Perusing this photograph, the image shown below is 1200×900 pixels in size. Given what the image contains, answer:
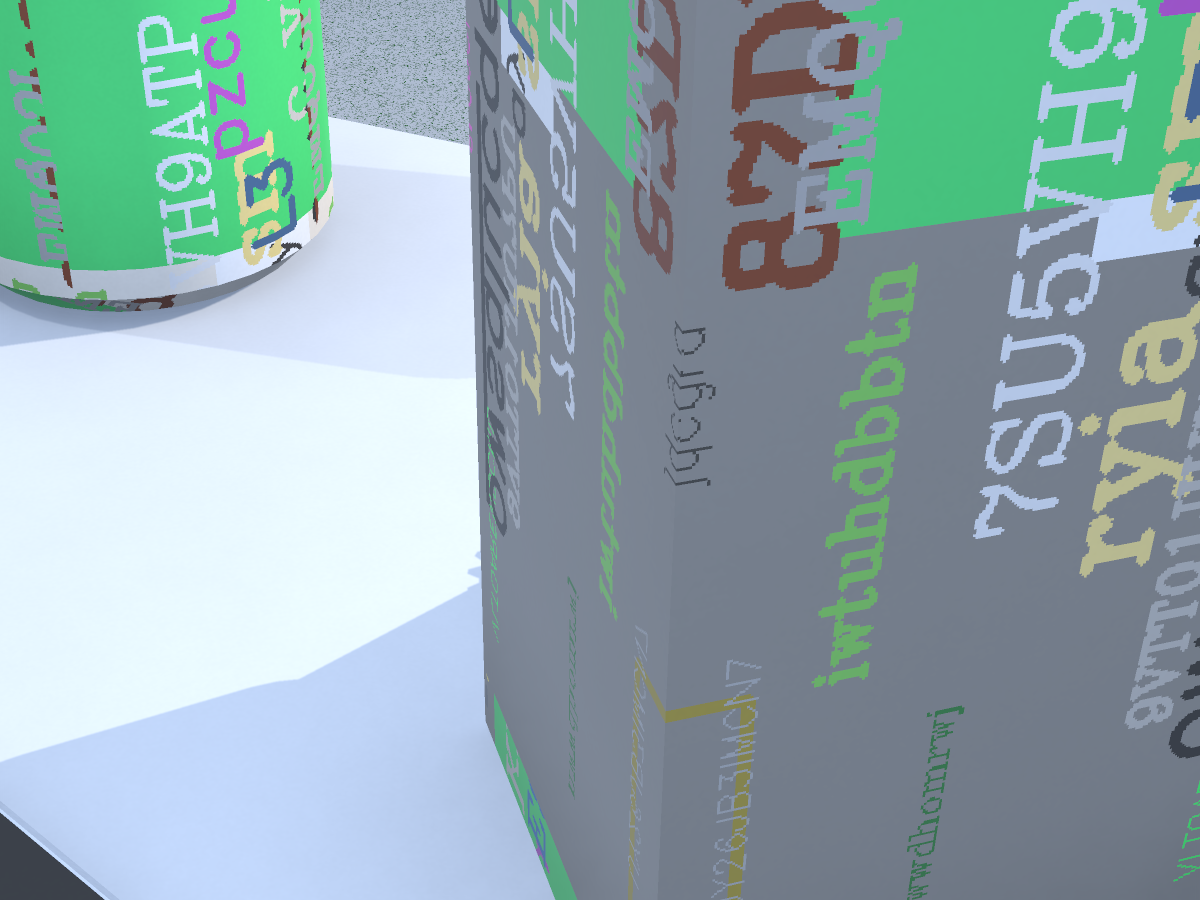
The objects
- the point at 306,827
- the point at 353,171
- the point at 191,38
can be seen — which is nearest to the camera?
the point at 306,827

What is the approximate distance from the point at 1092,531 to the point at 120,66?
21.1 centimetres

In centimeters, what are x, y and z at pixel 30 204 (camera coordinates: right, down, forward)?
(-10.3, -4.5, 34.3)

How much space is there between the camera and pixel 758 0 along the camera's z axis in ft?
0.45

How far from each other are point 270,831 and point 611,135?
4.90 inches

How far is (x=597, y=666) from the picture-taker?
7.78 inches

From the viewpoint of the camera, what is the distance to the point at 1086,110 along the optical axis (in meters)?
0.15

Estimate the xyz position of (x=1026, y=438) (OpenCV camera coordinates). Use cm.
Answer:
(3.8, -0.1, 17.0)

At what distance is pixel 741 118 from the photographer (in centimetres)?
14.3

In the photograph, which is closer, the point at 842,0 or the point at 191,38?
the point at 842,0

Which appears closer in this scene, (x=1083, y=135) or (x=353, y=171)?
(x=1083, y=135)

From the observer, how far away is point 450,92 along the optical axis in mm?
2758

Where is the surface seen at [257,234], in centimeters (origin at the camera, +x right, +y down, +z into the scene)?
(-6.5, -4.1, 35.8)

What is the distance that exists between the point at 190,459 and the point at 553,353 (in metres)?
0.14

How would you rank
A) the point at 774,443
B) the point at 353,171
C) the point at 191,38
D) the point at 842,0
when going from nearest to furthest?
the point at 842,0 → the point at 774,443 → the point at 191,38 → the point at 353,171

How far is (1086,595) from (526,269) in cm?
6.6

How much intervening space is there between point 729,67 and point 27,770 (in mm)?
163

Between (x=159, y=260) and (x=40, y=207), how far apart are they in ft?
0.07

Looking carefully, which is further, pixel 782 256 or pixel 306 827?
pixel 306 827

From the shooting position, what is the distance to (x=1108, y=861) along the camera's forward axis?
8.22 inches

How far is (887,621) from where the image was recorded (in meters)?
0.18

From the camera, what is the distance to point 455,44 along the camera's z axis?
9.544ft

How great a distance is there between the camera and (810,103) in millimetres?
144
